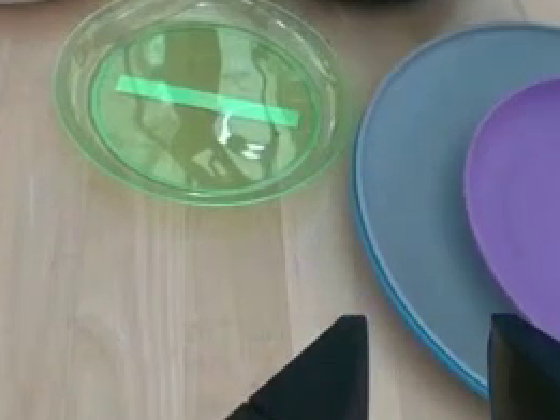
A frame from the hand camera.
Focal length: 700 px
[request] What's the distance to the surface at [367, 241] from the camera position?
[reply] 32.9 cm
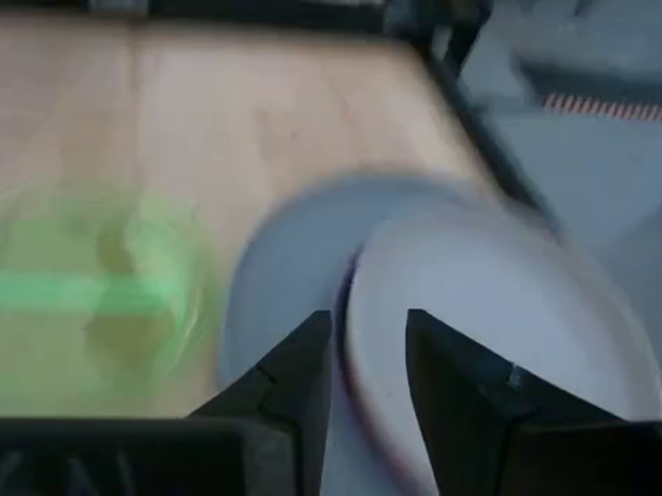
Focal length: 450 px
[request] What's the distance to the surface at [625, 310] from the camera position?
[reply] 27.1 cm
